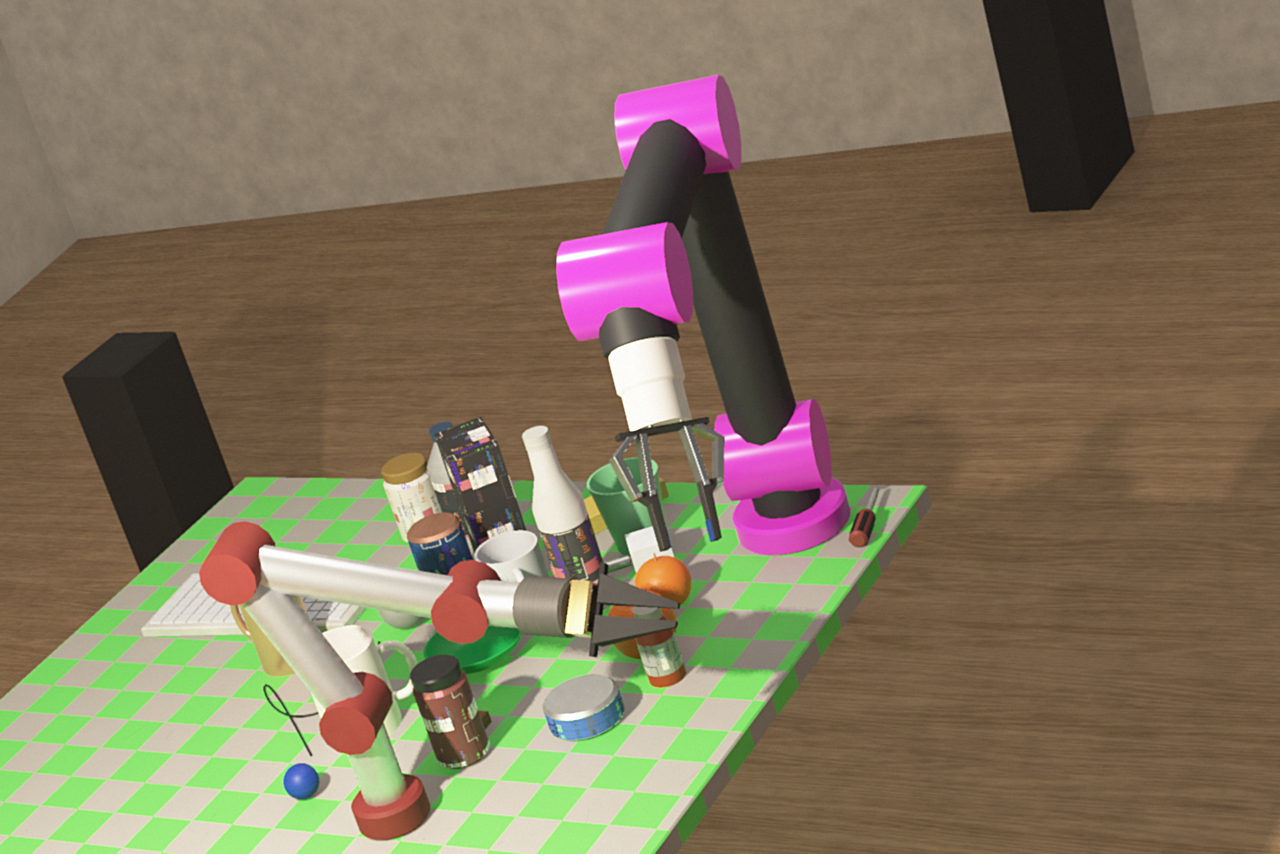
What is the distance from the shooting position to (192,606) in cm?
345.1

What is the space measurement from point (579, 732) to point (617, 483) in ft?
1.510

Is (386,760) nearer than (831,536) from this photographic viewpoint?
Yes

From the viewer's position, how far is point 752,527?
126.03 inches

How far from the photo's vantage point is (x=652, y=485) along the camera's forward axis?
2.756 meters

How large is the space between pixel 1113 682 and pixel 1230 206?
1684 millimetres

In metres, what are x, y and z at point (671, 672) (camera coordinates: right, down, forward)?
(0.034, 0.268, 2.997)

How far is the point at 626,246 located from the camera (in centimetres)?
277.2

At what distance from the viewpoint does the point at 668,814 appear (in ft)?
9.125

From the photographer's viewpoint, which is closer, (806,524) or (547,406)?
(806,524)

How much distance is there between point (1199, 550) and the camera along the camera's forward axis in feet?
14.276

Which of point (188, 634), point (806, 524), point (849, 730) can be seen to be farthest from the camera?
point (849, 730)

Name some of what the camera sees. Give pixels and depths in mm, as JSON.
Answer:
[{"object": "bottle", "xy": [660, 652], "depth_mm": 2984}, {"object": "can", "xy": [583, 707], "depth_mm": 2943}]

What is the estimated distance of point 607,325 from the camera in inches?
109.40

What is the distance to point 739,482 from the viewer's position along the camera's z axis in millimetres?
3175

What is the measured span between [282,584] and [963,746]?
1.547 m

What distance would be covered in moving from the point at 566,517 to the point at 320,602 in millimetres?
403

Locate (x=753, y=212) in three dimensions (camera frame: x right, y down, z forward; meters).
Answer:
(0.254, -0.479, 6.132)
